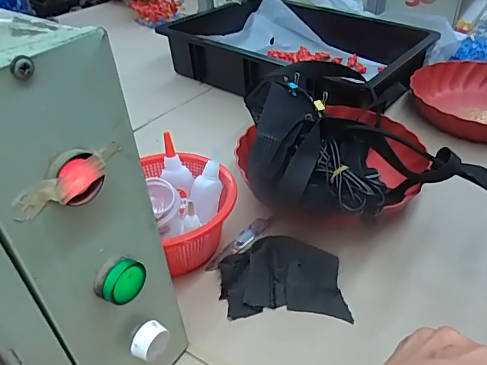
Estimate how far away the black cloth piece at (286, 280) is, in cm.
44.3
